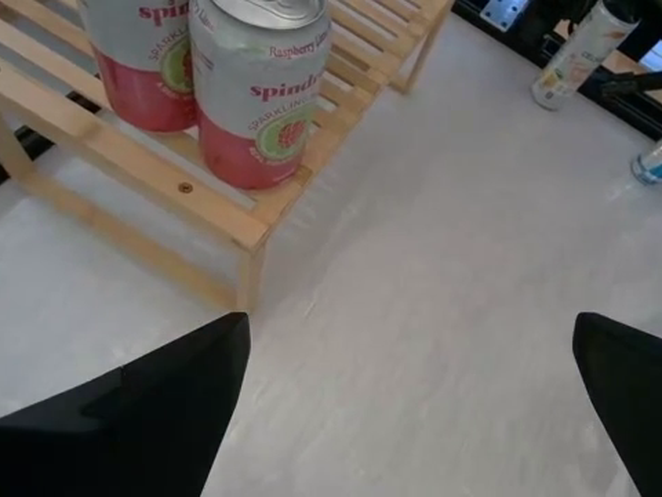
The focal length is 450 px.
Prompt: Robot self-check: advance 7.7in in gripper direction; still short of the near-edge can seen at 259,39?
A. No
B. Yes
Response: A. No

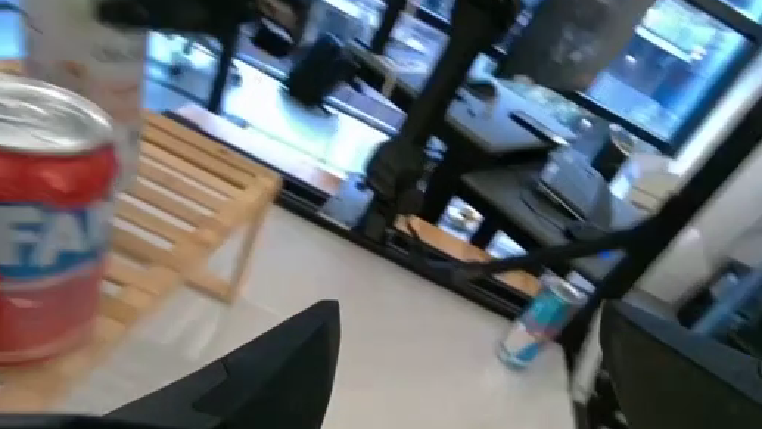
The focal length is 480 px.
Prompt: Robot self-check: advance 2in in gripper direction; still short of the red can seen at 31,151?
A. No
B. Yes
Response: B. Yes

